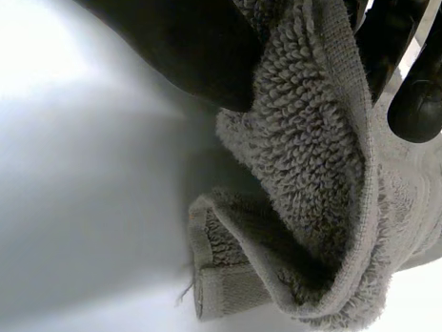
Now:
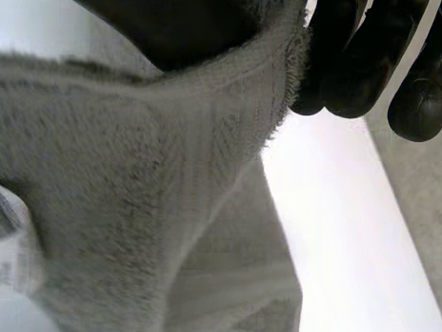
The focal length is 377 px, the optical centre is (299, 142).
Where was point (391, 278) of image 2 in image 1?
out of view
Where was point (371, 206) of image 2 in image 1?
out of view
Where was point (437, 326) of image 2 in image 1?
out of view
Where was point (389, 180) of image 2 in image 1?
out of view
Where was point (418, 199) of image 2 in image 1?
out of view
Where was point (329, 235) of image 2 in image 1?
out of view
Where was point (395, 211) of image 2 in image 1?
out of view
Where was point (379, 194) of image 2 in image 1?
out of view
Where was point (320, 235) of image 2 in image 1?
out of view
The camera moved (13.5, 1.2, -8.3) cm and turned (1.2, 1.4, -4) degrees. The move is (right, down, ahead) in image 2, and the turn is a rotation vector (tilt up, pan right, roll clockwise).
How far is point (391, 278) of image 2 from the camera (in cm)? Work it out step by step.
In image 1: out of view, so can't triangulate
Depth by eye ≈ 57.6 cm
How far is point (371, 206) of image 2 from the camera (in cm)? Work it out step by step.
In image 1: out of view, so can't triangulate
Depth by eye ≈ 62.9 cm
